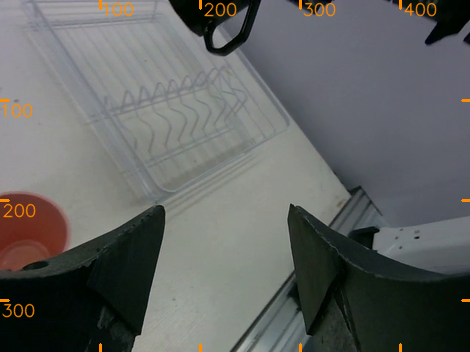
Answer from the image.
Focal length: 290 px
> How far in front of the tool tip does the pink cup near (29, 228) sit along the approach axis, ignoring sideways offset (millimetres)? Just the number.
96
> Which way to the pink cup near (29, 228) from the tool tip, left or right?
left
